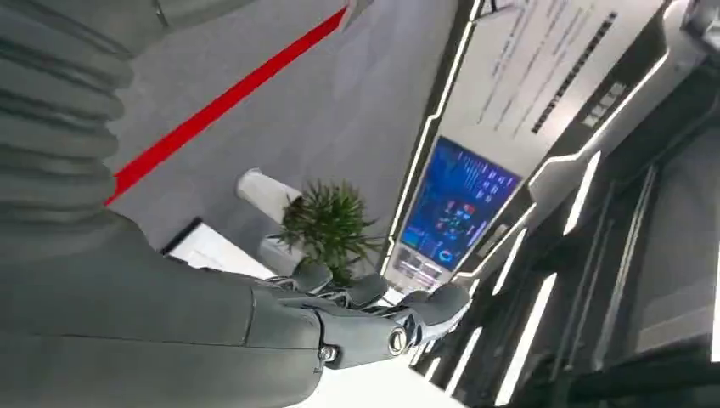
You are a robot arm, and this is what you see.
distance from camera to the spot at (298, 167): 343 centimetres
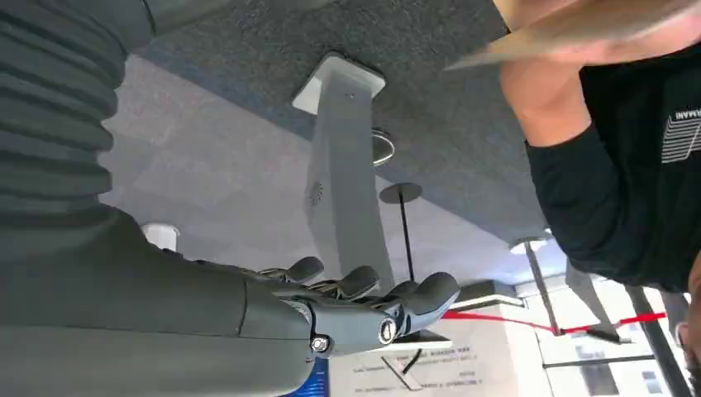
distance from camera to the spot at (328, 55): 134 centimetres
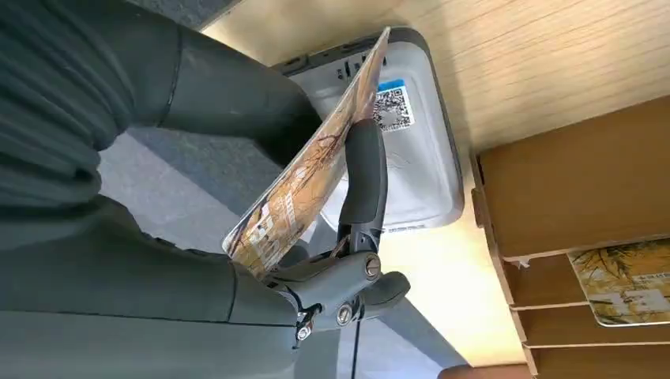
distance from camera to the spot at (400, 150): 17 centimetres
